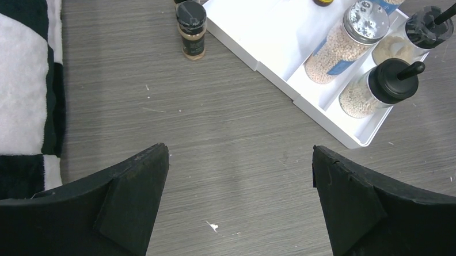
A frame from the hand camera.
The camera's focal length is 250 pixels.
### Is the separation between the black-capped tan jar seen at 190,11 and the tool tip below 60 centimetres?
Yes.

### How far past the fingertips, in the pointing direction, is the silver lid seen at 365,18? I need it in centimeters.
Roughly 21.1 centimetres.

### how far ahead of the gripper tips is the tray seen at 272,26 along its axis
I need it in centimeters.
Roughly 34.8 centimetres.

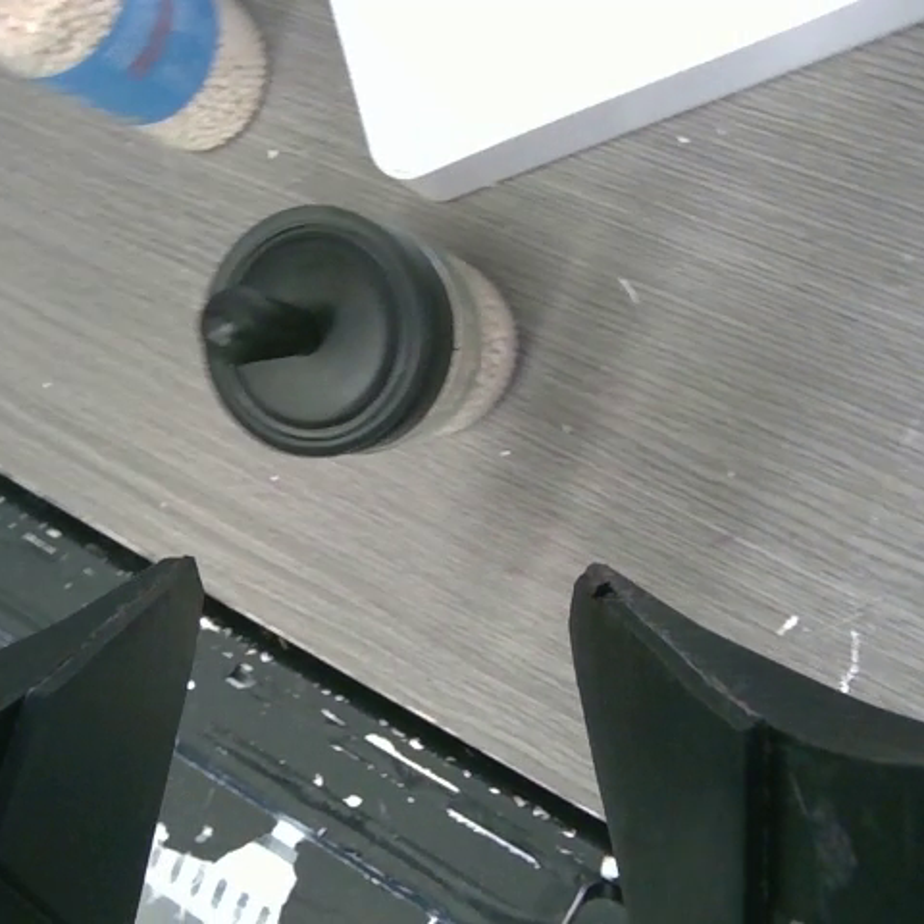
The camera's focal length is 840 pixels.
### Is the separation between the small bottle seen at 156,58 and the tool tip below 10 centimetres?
No.

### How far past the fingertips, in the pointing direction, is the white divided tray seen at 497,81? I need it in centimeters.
Roughly 16.7 centimetres.

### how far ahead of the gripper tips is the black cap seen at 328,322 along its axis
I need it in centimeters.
Roughly 7.2 centimetres.

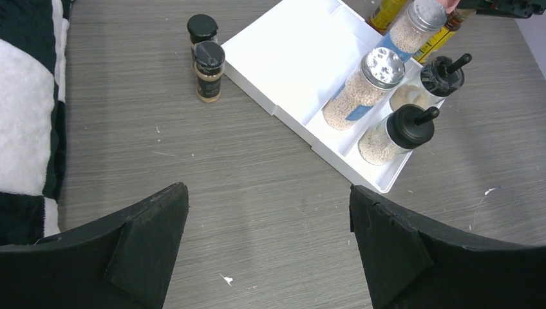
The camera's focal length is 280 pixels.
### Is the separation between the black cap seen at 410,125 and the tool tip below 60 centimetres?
Yes.

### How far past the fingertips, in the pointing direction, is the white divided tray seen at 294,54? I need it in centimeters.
Roughly 39.7 centimetres.

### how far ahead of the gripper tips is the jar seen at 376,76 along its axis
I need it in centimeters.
Roughly 22.0 centimetres.

